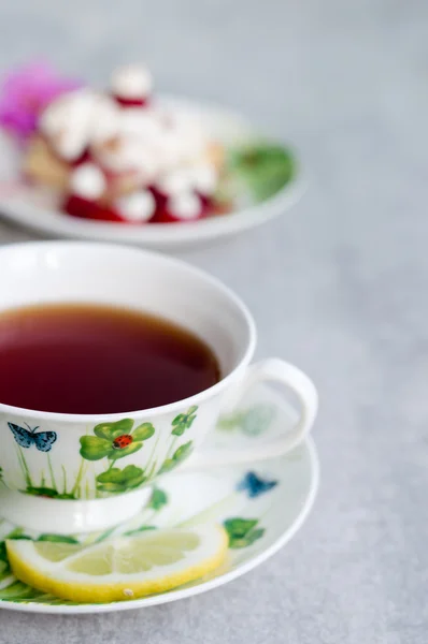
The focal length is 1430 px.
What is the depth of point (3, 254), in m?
0.441
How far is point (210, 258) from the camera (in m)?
0.615
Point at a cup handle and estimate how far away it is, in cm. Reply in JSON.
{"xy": [276, 443], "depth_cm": 41.6}
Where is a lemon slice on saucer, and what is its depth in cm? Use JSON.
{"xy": [118, 564], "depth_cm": 38.2}
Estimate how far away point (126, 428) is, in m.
0.377
